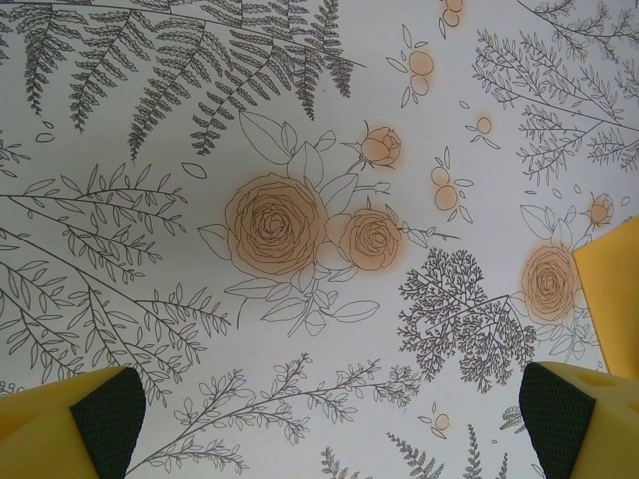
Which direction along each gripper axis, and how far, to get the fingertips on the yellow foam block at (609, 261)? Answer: Move 15.9 cm right, 3.4 cm down and 12.1 cm forward.
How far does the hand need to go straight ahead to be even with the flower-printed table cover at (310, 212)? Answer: The flower-printed table cover at (310, 212): 7.5 cm.
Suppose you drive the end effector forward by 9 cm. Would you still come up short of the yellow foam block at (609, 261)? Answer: yes
